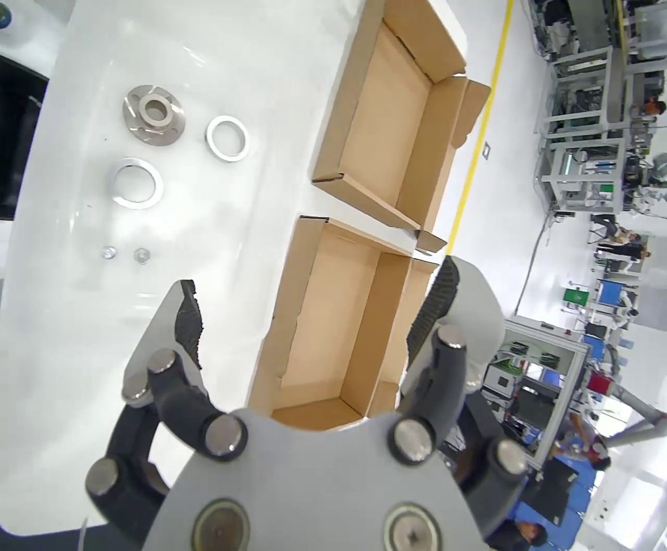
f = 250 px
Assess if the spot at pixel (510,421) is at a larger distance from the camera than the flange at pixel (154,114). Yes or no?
yes

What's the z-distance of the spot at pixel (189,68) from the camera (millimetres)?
about 260 millimetres

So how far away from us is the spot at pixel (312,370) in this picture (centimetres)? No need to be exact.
about 45 centimetres

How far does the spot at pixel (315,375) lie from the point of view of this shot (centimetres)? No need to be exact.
about 45 centimetres

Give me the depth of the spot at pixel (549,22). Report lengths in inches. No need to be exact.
about 97 inches

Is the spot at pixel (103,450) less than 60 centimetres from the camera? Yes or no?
yes

